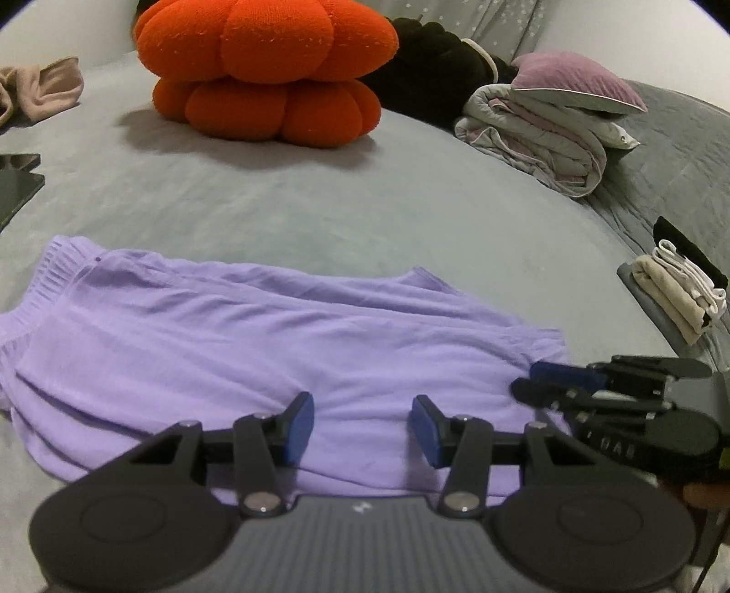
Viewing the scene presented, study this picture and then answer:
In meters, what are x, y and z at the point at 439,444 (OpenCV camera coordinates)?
(0.024, 0.039, 0.099)

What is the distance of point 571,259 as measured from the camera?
46.6cm

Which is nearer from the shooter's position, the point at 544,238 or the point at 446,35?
the point at 544,238

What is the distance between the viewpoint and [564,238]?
537 mm

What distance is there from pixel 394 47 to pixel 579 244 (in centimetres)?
48.3

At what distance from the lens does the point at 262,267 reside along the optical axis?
0.20 meters

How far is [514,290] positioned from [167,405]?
1.017ft

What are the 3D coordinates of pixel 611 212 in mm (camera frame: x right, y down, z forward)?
(815, -352, 850)

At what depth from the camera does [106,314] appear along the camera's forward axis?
134mm

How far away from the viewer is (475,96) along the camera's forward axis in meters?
0.80

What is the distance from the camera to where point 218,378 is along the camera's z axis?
5.72 inches

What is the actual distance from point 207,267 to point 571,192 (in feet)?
3.63

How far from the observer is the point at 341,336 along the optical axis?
0.621 feet

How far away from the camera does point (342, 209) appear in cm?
31.4

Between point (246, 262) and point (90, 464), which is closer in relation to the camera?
point (90, 464)

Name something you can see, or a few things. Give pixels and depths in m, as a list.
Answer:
- orange pumpkin cushion (265, 69): 0.284 m
- lilac garment (274, 338): 0.173 m
- black garment (429, 69): 0.785 m
- mauve pillow (576, 79): 0.621 m
- grey bed (320, 205): 0.305 m

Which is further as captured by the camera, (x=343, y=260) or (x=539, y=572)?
(x=343, y=260)

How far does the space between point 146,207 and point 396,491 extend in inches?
10.53
